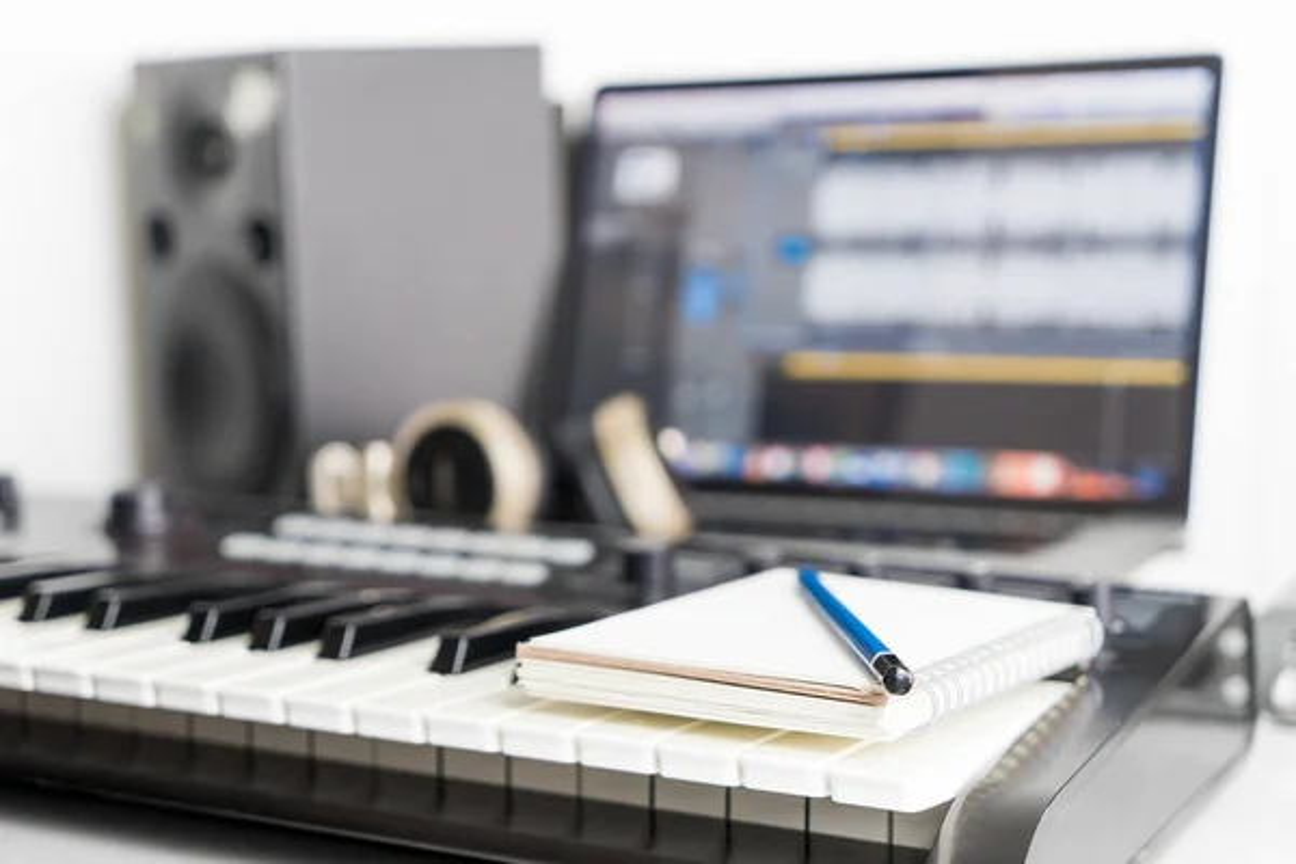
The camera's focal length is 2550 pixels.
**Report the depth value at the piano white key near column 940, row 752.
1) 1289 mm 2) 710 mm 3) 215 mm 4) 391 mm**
2)

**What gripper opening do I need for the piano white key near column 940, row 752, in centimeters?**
2.0 cm

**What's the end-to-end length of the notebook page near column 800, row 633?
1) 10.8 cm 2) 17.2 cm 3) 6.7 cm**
2)

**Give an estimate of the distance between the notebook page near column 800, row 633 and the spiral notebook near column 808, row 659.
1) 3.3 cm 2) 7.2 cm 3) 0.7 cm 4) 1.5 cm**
1)

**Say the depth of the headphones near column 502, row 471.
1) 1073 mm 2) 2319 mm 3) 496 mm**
1)

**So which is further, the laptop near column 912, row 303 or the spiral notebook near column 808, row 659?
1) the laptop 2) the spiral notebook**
1)

